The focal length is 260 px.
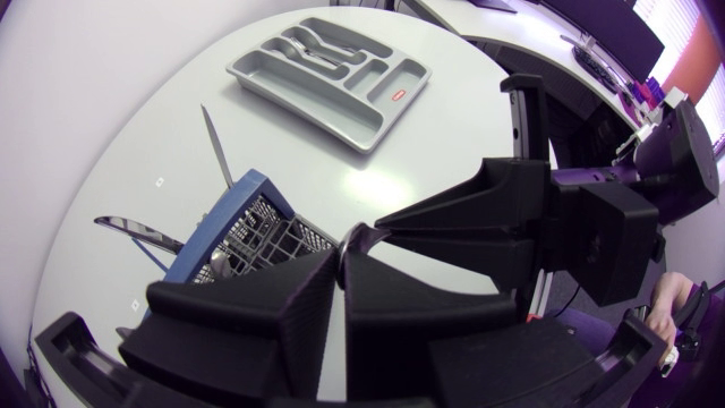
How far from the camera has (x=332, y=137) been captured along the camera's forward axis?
1.469ft

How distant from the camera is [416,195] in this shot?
1.329 ft

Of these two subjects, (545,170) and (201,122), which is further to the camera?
(201,122)

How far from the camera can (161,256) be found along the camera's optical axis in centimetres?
32.7

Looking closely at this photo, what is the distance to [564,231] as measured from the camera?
9.5 cm

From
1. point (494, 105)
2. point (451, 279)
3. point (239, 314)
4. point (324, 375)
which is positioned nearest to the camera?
point (239, 314)

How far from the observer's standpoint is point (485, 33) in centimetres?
72.3

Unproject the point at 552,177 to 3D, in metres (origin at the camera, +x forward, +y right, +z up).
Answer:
(0.107, 0.108, 0.004)

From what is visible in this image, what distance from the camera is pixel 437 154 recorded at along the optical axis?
44.5 cm

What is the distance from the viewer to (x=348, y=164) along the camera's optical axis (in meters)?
0.424

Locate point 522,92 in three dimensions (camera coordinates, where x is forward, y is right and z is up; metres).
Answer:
(0.111, 0.093, 0.051)

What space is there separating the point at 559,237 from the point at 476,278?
288 mm

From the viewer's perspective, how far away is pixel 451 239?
12.3 cm

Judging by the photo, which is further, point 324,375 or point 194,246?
point 324,375

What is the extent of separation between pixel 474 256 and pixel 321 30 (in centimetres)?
65.5

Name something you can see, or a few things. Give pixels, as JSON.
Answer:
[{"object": "spoon", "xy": [361, 236]}]

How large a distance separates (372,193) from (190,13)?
2.230ft

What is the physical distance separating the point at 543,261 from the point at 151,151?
2.044 feet
